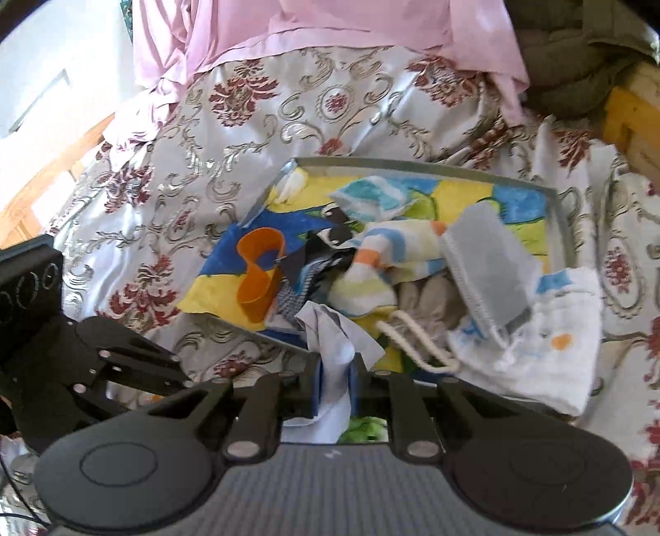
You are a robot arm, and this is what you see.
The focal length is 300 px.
So how far away from us is point (387, 243) in this picture?
Answer:
0.210 m
how far between point (567, 175) and point (278, 425)
Answer:
0.395 m
Camera distance of point (253, 333)?
Answer:
0.248 m
How far away does point (567, 175) sit from the point where this was shot?
Answer:
0.270 m
